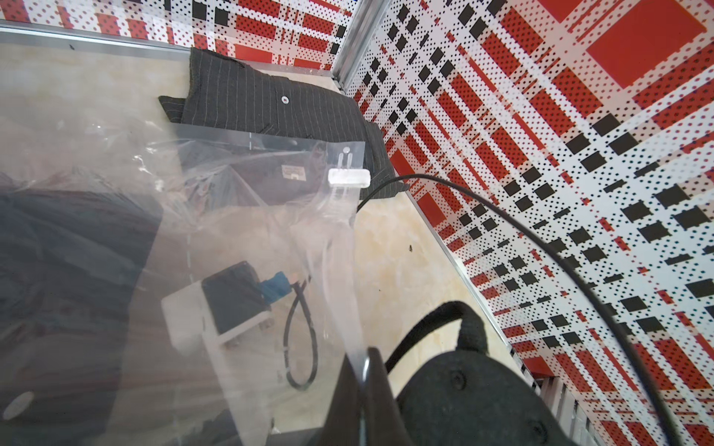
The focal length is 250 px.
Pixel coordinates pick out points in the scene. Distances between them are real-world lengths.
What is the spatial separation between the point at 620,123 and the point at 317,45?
0.513 meters

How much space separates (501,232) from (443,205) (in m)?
0.118

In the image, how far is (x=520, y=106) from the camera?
15.28 inches

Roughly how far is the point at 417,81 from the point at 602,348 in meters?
0.531

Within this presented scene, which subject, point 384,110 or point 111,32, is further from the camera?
point 384,110

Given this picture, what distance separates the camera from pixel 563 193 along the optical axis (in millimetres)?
378

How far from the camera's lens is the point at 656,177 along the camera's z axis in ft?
1.019

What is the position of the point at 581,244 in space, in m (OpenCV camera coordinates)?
(0.336, 0.035, 0.379)

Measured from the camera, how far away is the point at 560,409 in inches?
16.14

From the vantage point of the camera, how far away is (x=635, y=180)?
0.323m

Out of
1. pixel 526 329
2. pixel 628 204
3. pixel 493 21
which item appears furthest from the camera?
pixel 526 329

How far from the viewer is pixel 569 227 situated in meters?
0.383

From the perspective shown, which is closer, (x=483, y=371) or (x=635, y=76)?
(x=483, y=371)

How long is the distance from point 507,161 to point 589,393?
39.4 centimetres

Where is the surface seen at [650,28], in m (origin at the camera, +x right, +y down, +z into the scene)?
(0.333, -0.205, 0.285)

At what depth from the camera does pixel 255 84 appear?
37.5cm

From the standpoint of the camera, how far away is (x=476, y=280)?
51.1 cm
